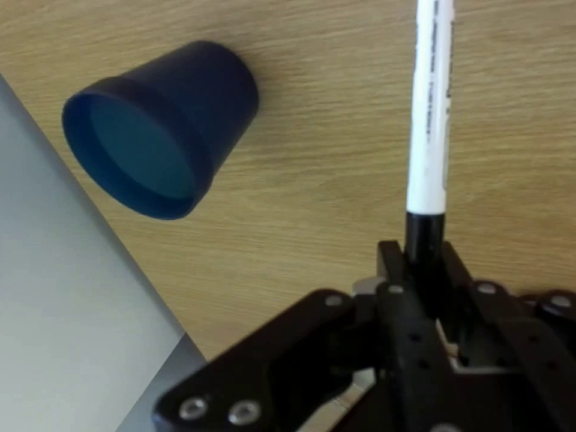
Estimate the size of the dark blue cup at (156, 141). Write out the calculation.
Real span ≈ 10.0 cm
Edges: (86, 170), (258, 100)
Span in pixels = √((258 - 86)² + (170 - 100)²) = 186 px
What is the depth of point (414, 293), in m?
0.13
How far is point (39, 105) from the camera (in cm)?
34.7
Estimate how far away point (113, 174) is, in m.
0.24
